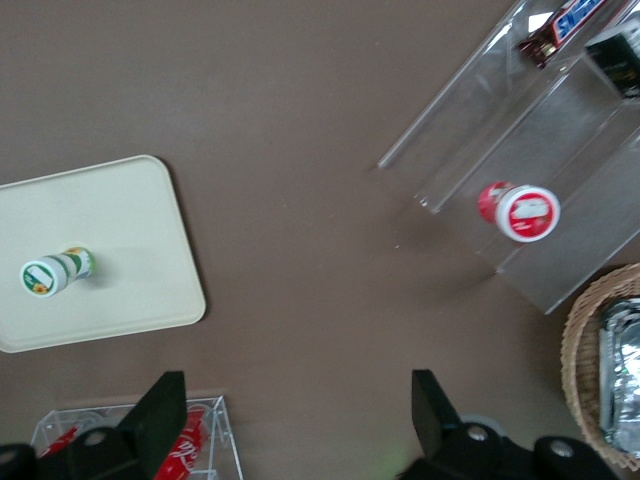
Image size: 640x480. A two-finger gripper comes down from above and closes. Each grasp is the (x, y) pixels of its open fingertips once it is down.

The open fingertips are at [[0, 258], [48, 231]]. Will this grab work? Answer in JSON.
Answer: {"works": false, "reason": "misses"}

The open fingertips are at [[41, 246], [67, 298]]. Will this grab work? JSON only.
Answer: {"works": true}

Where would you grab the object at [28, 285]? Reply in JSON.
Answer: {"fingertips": [[41, 249], [67, 295]]}

